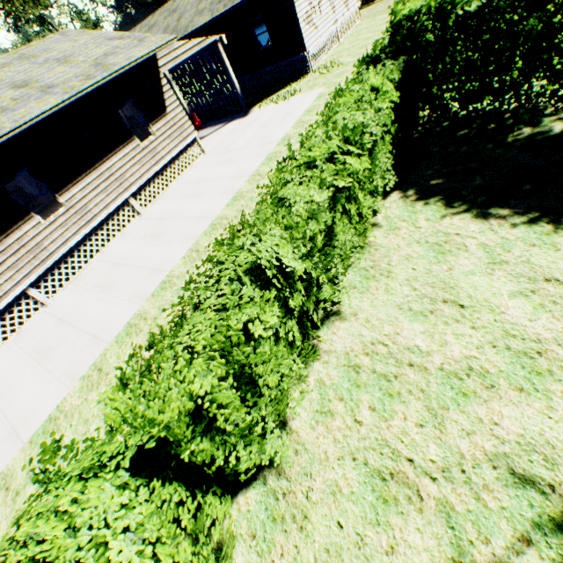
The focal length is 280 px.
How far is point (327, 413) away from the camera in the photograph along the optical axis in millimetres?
4113

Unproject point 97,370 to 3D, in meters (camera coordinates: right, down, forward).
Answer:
(-4.43, 2.15, 6.77)

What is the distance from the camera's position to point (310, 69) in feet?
57.7

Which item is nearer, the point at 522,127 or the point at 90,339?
the point at 522,127

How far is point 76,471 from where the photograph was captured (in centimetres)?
258

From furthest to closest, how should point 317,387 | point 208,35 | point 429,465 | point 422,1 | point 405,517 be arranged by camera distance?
1. point 208,35
2. point 422,1
3. point 317,387
4. point 429,465
5. point 405,517

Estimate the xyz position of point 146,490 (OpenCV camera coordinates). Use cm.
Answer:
(-124, 191, 258)

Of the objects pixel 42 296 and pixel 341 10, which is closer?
pixel 42 296

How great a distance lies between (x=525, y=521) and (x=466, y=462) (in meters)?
0.60

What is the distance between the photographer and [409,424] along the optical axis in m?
3.64

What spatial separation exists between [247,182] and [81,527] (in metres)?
10.0

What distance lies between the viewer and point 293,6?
1550cm

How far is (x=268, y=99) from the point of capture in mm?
17375

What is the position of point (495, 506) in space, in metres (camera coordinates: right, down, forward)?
(2.21, 2.31, 2.90)

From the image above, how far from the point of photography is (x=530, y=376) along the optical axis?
348 cm

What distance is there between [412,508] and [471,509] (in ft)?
1.90

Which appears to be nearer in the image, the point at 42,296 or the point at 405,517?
the point at 405,517

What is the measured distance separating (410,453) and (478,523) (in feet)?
2.66

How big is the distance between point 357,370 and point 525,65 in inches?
263

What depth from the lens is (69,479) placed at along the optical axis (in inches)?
108

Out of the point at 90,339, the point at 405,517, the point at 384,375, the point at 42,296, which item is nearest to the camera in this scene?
the point at 405,517

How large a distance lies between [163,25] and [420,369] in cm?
2917

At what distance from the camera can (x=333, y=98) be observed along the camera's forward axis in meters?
6.32
